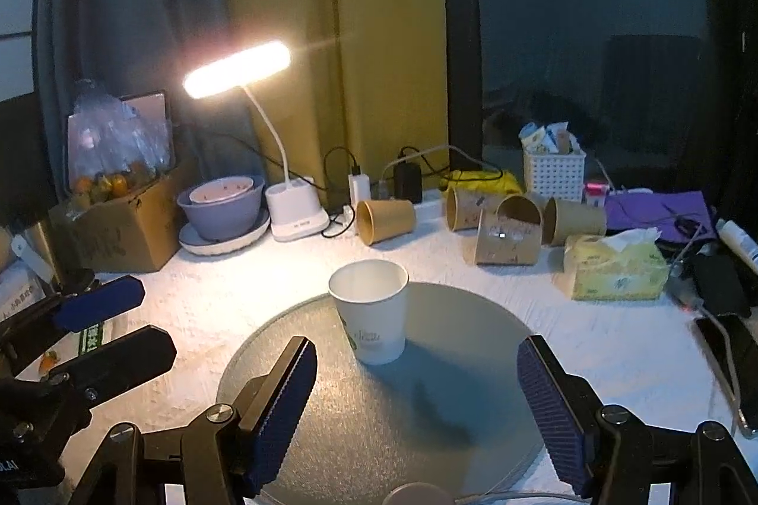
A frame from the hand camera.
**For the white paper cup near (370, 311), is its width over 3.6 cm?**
yes

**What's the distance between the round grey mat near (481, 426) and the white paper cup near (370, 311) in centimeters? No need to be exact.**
roughly 13 cm

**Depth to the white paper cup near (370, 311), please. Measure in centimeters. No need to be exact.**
roughly 29 cm

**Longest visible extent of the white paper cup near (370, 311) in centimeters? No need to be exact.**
roughly 10 cm

